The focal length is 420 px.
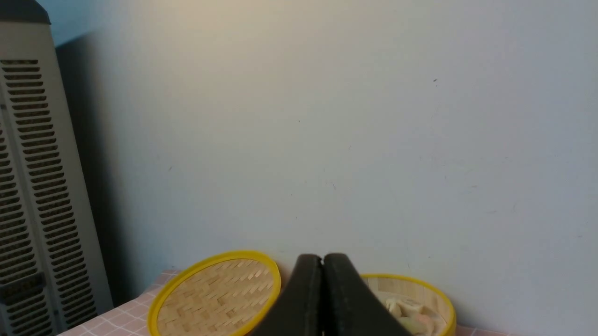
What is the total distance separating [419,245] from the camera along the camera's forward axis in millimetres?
691

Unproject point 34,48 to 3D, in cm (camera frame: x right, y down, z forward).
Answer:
(-62.8, -28.4, 103.1)

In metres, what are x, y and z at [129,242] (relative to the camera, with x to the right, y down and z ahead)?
(-0.486, 0.213, 1.227)

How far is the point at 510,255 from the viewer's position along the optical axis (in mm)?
610

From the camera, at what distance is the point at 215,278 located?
2.993 ft

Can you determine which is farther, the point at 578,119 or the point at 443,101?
the point at 443,101

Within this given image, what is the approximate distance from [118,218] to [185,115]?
46.8cm

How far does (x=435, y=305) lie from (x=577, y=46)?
41.9 cm

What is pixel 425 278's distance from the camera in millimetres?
701

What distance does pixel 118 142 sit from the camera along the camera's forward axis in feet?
3.675

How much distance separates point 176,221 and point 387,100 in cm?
64.6

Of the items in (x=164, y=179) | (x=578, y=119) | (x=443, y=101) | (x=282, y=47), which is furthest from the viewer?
(x=164, y=179)

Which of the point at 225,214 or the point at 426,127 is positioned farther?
the point at 225,214

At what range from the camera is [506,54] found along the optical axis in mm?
544

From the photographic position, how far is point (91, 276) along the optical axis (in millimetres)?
1151

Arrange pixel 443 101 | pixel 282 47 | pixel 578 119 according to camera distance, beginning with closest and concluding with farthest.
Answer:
pixel 578 119 < pixel 443 101 < pixel 282 47

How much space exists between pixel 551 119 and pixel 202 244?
2.567ft

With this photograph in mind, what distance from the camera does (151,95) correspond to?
0.990 meters

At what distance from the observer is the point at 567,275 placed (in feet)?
1.875

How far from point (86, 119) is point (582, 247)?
1.166 meters

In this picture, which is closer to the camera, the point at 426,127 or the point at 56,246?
the point at 426,127

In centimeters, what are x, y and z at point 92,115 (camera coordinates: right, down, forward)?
(-55.3, -14.1, 115.8)

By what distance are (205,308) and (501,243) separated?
22.44 inches
